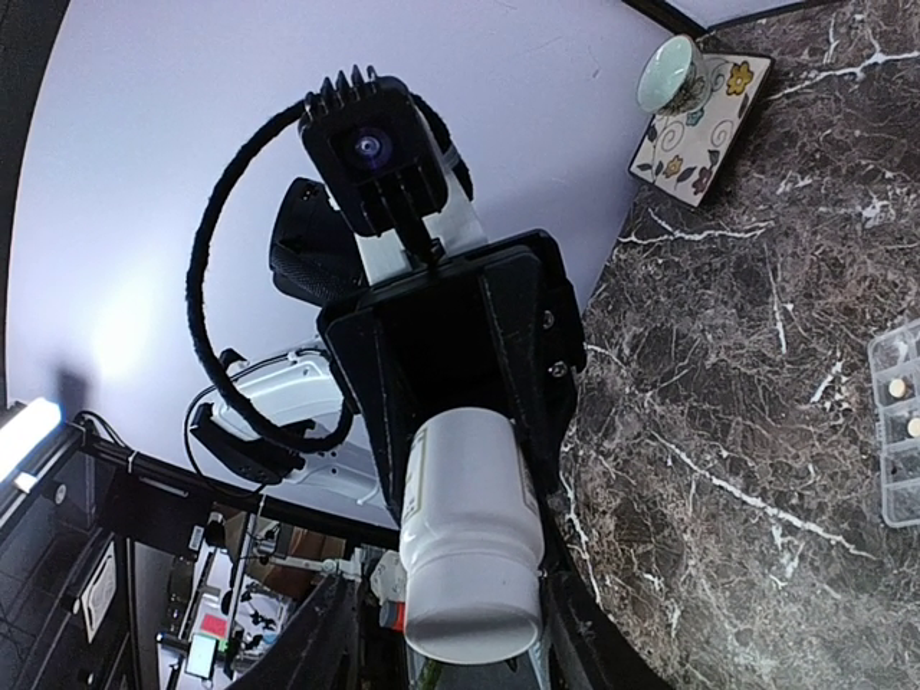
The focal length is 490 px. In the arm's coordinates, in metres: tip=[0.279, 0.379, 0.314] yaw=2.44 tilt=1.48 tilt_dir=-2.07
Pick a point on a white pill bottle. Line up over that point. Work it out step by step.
White pill bottle: at (470, 535)
Going straight down, the gripper lands at: (448, 596)
Gap right in the image ≈ 0.010 m
Gap up in the image ≈ 0.010 m
Image right, in the arm's axes = (cos(yaw), sin(yaw)) = (cos(2.44), sin(2.44)) = (-0.764, 0.645)
Image up, in the arm's axes = (-sin(yaw), cos(yaw)) = (-0.645, -0.764)
Move = gap right × image right + gap up × image up = 0.010 × (-0.764, 0.645) + 0.010 × (-0.645, -0.764) = (-0.014, -0.001) m
New position = tip + move = (0.279, 0.379) + (-0.014, -0.001) = (0.265, 0.378) m
Length of the move = √((-0.014)² + (-0.001)²) = 0.014 m
Lined up to begin with (within 0.02 m)? 0.014 < 0.02, so yes
